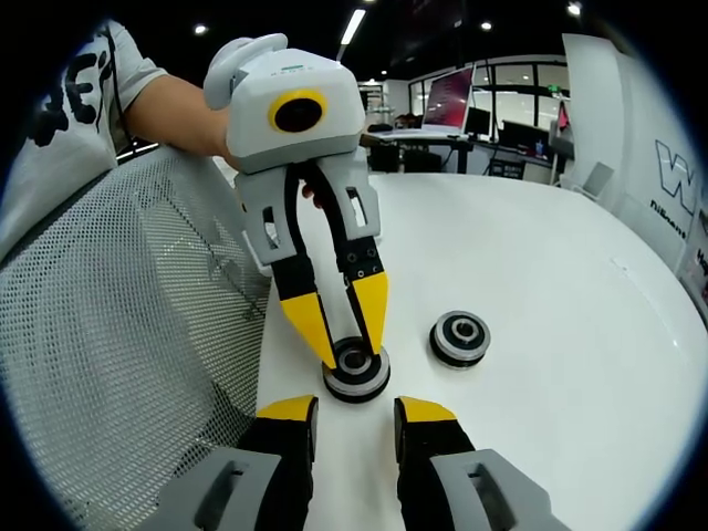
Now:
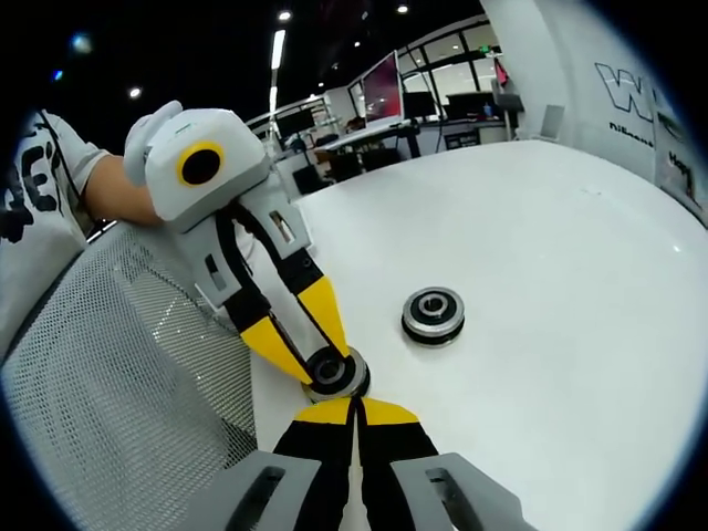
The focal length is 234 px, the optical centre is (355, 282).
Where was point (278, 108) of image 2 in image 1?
hidden
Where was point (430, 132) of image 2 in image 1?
[481, 152]
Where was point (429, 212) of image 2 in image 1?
[469, 235]
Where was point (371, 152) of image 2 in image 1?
[414, 151]
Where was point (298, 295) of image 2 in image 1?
[352, 281]
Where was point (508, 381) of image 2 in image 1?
[508, 416]
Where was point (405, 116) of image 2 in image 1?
[465, 131]
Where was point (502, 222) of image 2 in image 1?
[534, 267]
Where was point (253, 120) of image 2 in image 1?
hidden
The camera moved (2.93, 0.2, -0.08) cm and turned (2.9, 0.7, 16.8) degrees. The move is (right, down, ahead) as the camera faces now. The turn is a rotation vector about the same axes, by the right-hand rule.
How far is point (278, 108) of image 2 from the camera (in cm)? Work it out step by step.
Same point in image 1: hidden, so can't triangulate
Depth by eye ≈ 395.5 cm
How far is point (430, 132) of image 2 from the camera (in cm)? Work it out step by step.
Same point in image 1: (481, 152)
Lens distortion: too large to triangulate
Depth by eye ≈ 167.0 cm
